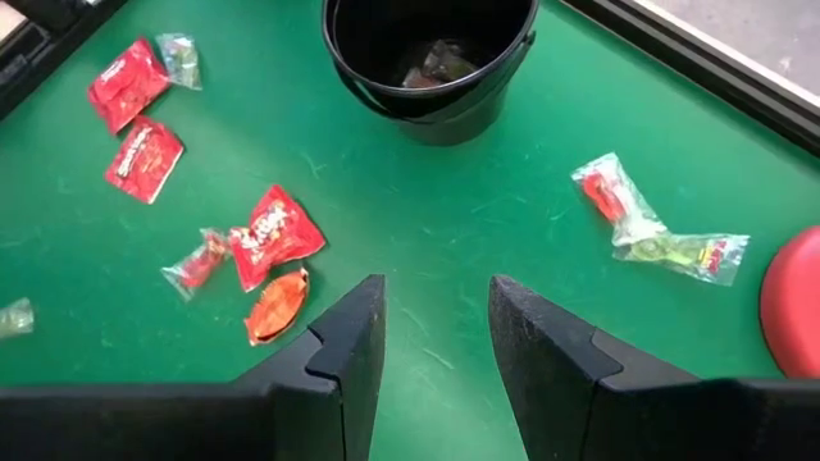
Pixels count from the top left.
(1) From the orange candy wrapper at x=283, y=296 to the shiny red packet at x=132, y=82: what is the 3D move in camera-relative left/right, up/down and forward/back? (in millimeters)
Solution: Left by 198 millimetres, up by 217 millimetres, forward by 104 millimetres
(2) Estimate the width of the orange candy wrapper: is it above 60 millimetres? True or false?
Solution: False
